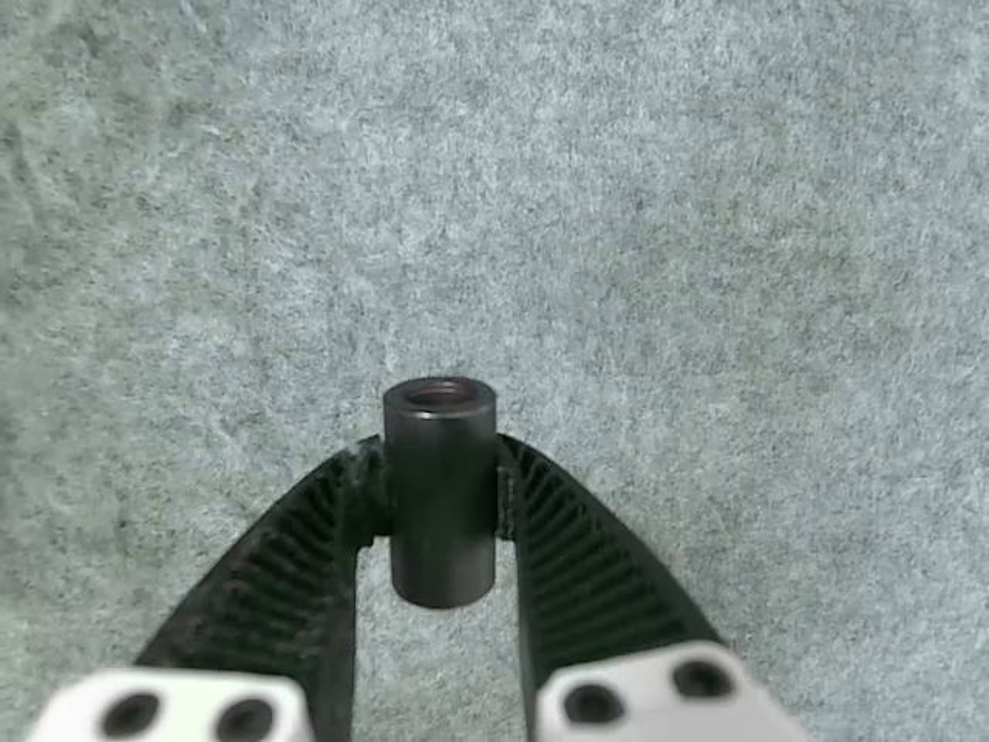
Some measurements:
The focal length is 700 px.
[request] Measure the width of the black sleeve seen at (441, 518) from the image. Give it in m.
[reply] roughly 0.02 metres
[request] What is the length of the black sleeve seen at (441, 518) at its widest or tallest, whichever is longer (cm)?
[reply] roughly 4 centimetres
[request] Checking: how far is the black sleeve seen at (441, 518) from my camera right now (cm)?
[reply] roughly 13 centimetres
